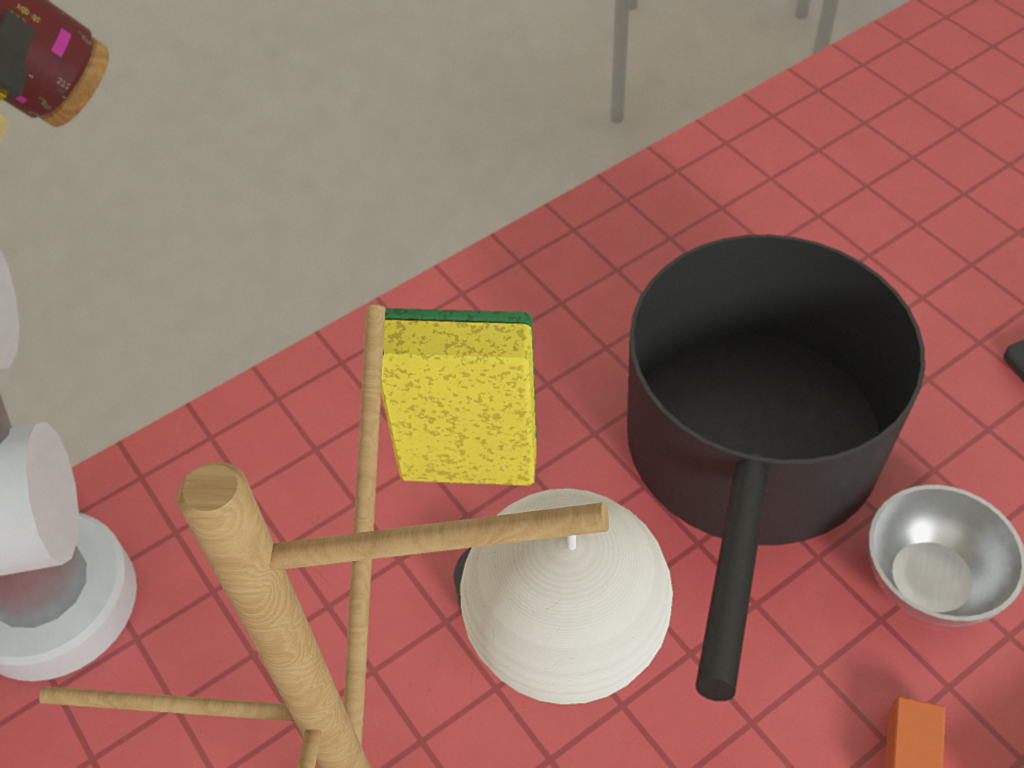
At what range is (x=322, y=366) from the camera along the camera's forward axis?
0.938 meters

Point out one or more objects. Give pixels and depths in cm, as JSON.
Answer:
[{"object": "sponge", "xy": [460, 395], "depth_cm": 51.3}, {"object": "bowl", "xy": [946, 555], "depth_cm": 81.3}]

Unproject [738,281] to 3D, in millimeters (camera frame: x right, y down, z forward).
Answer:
(174, -79, 886)

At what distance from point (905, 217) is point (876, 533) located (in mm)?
342

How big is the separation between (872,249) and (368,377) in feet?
2.115

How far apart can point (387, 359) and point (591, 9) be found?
2290 mm

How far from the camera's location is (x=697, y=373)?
3.001 feet

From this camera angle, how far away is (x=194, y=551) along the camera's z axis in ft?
2.764

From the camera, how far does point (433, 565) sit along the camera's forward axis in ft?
2.717

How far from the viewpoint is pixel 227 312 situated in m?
2.124

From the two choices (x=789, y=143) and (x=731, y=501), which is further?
(x=789, y=143)

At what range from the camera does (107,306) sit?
2144 millimetres

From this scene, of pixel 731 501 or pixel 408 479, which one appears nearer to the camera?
pixel 408 479

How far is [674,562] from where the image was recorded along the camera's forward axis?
82.2 centimetres

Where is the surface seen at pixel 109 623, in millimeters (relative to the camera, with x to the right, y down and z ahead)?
(-274, 163, 785)

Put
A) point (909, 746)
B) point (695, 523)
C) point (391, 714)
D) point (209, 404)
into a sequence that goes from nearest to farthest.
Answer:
point (909, 746) → point (391, 714) → point (695, 523) → point (209, 404)

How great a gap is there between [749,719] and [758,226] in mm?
445

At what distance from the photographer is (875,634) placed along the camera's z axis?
784 mm
